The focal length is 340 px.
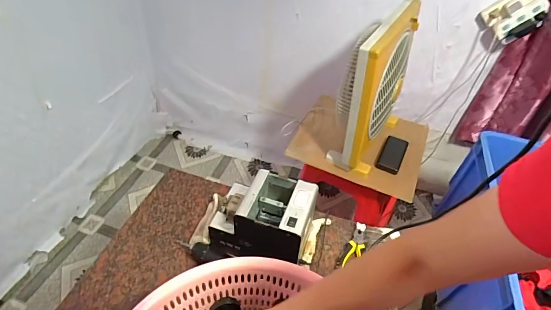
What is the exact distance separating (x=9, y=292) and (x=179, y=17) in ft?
3.750

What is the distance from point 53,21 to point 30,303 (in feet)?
3.176

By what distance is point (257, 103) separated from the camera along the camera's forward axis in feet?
5.170

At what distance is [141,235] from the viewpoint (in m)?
0.714

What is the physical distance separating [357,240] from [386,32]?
1.723 ft

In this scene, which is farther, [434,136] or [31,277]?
[434,136]

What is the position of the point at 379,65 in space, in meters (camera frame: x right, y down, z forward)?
(0.253, -0.218, 0.823)

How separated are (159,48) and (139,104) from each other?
365 mm

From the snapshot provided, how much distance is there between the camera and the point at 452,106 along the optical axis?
4.230 feet

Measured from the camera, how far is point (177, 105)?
1689 millimetres

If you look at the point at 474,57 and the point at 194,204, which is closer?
the point at 194,204

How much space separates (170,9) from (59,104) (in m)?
0.549

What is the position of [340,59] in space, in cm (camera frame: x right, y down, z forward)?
(28.6, -42.1, 149.4)

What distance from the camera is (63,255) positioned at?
1.306 m

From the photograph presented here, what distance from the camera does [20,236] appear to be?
3.871 ft

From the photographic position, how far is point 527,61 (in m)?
1.129

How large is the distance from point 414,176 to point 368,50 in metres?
0.492

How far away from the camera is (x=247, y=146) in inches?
68.40

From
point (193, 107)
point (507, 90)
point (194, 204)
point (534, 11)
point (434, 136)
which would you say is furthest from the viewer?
point (193, 107)

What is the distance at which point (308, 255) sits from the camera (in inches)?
26.92

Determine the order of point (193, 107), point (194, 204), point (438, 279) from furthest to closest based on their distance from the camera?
point (193, 107) → point (194, 204) → point (438, 279)

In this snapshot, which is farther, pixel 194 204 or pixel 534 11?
pixel 534 11

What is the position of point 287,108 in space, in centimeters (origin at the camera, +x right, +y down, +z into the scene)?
(5.7, -22.9, 166.0)
